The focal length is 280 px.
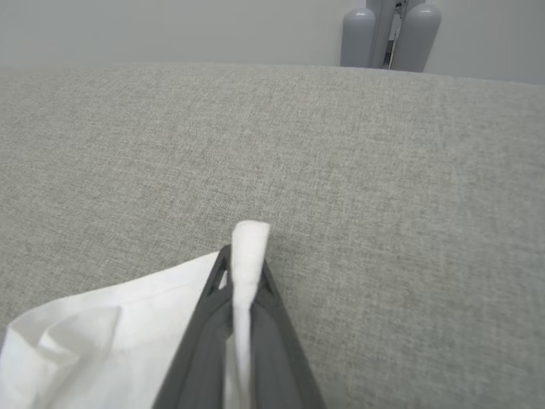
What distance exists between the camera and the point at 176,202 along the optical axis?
4.64 inches

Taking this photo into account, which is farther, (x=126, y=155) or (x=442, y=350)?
(x=126, y=155)

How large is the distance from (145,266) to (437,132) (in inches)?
4.98

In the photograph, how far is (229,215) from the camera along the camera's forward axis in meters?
0.110

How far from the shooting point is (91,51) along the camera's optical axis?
0.543 metres

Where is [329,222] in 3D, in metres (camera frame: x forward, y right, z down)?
(0.103, 0.020, 0.007)

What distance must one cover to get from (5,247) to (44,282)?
0.129ft

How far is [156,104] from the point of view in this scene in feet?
0.525

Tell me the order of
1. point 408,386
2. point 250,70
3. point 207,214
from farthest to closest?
point 250,70 > point 207,214 > point 408,386

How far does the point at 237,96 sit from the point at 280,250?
93 millimetres

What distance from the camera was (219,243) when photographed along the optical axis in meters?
0.104

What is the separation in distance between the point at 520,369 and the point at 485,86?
116 mm

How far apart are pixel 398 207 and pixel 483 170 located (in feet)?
0.110

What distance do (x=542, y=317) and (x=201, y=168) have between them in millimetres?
124

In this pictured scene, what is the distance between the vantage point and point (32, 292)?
105 millimetres

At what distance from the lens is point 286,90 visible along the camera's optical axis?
5.87 inches

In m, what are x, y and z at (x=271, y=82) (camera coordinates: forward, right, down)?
(0.156, -0.001, -0.065)

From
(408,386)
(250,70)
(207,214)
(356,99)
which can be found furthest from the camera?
(250,70)

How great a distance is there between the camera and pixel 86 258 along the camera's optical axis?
10.9 centimetres

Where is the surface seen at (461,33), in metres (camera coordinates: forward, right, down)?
(0.371, 0.224, -0.204)

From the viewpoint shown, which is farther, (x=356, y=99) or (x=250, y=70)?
(x=250, y=70)

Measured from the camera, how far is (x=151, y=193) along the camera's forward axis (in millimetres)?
122
